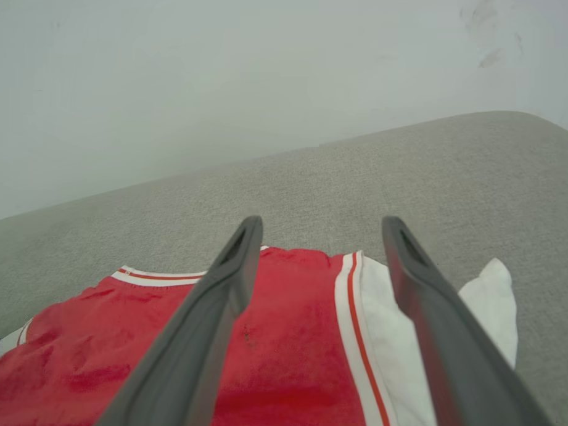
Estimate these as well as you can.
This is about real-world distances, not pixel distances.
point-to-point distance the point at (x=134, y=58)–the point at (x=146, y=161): 213 mm.
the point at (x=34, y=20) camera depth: 536 mm.
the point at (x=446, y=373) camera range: 58 mm.
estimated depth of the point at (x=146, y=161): 695 mm.
